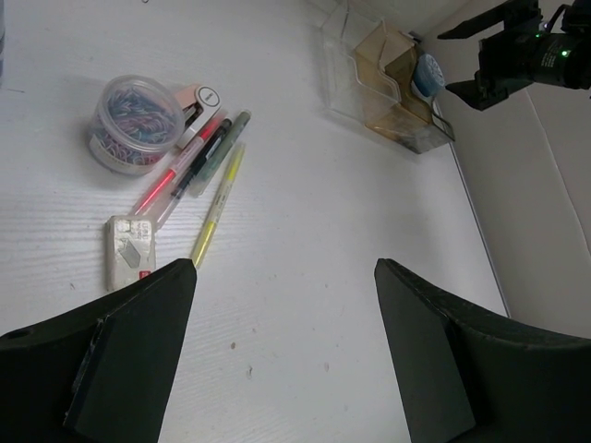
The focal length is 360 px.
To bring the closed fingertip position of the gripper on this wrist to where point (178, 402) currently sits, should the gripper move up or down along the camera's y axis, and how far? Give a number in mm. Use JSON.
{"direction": "down", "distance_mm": 114}

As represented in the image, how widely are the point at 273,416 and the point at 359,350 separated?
0.420 feet

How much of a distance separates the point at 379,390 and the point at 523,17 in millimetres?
499

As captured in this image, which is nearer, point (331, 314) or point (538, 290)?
point (331, 314)

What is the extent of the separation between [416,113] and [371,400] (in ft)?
1.303

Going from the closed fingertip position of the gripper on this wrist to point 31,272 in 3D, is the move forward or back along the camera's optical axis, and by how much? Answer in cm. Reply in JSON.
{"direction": "forward", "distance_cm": 8.2}

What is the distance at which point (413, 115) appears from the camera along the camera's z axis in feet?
1.694

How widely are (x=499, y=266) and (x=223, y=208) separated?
63.3cm

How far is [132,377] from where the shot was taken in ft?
0.310

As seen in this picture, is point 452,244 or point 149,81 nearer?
point 149,81

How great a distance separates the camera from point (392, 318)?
0.122m

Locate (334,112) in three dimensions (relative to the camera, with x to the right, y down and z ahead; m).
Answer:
(0.051, -0.160, 0.505)

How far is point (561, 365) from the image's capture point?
4.6 cm

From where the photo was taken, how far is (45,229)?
24.3cm

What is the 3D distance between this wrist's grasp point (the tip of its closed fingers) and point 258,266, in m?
0.199

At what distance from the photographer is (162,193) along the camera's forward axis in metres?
0.302

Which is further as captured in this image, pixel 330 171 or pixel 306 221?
pixel 330 171

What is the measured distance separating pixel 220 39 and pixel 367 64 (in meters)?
0.278

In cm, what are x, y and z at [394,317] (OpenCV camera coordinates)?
(3.2, 3.0, 11.9)

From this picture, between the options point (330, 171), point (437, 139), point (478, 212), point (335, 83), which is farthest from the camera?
point (478, 212)

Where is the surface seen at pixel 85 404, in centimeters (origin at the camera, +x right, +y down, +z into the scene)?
(-4.4, 3.7, 7.4)

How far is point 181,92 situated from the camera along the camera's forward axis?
323 mm

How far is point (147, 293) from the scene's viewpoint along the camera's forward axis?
104mm

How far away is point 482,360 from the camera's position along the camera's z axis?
0.063 meters

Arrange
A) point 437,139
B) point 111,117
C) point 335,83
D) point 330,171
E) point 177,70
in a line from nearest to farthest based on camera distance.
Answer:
point 111,117 → point 177,70 → point 330,171 → point 335,83 → point 437,139

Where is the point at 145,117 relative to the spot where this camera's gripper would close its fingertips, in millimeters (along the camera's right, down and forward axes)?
(-108, -97, 118)

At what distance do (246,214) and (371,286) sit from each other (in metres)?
0.187
